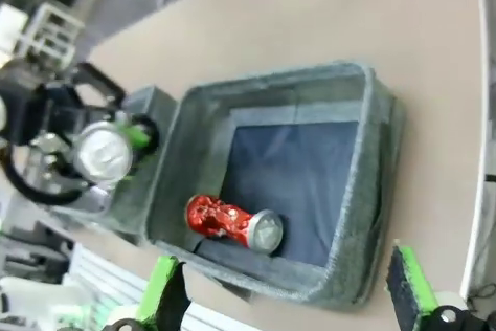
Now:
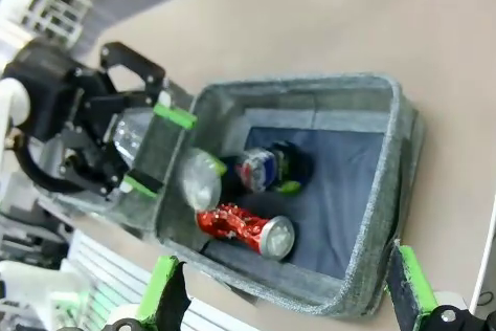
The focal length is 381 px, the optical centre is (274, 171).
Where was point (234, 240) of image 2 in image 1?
[225, 238]
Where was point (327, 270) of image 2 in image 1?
[316, 261]
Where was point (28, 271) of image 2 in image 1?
[31, 287]
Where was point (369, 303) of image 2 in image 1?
[359, 290]
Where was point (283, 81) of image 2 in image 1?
[261, 77]
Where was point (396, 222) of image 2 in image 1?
[379, 207]
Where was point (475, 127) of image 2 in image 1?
[454, 107]
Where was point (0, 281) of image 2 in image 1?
[2, 294]
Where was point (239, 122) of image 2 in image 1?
[225, 122]
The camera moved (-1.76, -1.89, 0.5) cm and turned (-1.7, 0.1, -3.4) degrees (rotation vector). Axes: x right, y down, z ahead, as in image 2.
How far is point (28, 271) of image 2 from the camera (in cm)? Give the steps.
Same point in image 1: (31, 287)
Lens distortion: too large to triangulate
Depth ≈ 86.5 cm
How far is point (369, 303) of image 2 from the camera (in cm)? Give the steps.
Same point in image 1: (359, 290)
Lens distortion: too large to triangulate
Depth ≈ 33.9 cm
